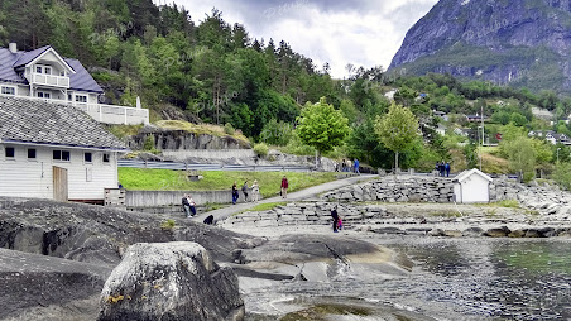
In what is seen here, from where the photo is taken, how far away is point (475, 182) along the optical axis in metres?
61.5

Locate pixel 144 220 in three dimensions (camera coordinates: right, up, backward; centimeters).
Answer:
(-586, -251, -2094)

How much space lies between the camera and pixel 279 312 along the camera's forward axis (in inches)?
565

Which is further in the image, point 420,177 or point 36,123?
point 420,177

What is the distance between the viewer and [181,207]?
39206 mm

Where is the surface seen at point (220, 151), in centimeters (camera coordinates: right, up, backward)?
(-815, 114, -6352)

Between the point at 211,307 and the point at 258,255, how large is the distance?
34.1 feet

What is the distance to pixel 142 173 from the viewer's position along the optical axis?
45.2 meters

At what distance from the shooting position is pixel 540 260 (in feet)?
88.9

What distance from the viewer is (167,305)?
10.2 m

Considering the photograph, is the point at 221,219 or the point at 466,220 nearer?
the point at 221,219

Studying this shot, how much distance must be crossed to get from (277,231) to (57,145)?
15342 mm

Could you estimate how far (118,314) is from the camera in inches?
399

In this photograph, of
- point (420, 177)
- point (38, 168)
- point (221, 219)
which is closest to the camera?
point (38, 168)

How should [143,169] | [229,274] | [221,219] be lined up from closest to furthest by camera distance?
[229,274]
[221,219]
[143,169]

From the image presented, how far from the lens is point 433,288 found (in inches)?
777

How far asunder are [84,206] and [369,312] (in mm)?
12041

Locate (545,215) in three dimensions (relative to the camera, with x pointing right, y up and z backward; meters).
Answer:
(25.83, -5.49, -49.84)

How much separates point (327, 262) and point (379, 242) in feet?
46.7

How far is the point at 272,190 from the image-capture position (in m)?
51.0

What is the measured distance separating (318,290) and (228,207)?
82.1ft

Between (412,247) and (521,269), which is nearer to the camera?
(521,269)

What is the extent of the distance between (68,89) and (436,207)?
4835 cm
